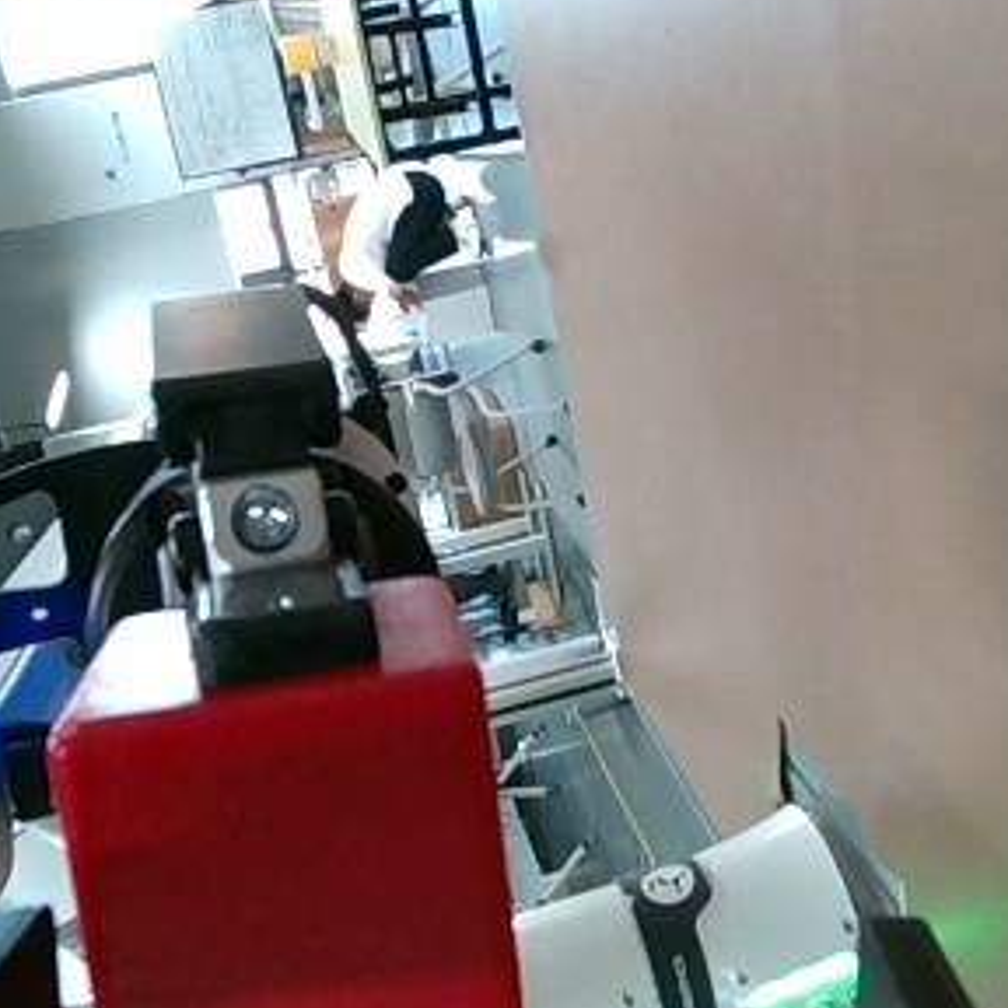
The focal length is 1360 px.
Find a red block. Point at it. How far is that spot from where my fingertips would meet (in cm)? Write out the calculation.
Where the fingertips would meet: pixel (472, 946), depth ≈ 16.4 cm
Red block: pixel (285, 841), depth ≈ 16.9 cm
Ahead = object depth − fingertip depth = 16.9 − 16.4 = 0.5 cm
Right of the fingertips ≈ -2.4 cm
Down from the fingertips ≈ -1.1 cm
Distance = √(ahead² + right² + down²) = √(0.5² + (-2.4)² + (-1.1)²) = 2.7 cm
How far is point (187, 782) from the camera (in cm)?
16.8
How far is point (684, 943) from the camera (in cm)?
86.9
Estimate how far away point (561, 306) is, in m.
1.375
